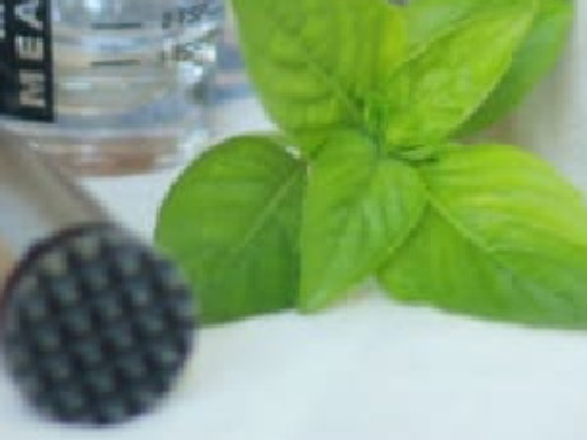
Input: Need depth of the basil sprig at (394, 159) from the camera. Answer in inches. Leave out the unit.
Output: 21
